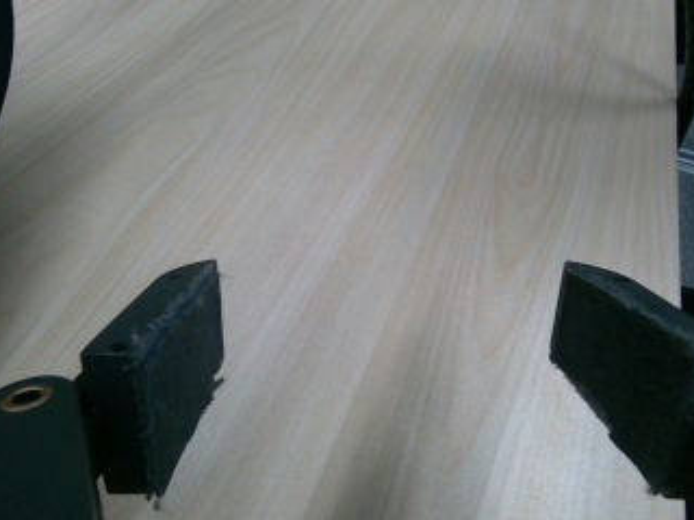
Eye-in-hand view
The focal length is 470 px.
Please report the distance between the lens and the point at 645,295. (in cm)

Depth: 8.2 centimetres.

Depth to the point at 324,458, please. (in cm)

About 15.0 centimetres from the camera.

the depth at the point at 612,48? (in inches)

Maybe 12.0 inches.

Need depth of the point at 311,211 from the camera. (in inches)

8.3 inches or so.

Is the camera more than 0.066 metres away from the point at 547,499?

yep

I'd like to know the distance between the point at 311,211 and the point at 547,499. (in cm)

The distance is about 14.1 centimetres.

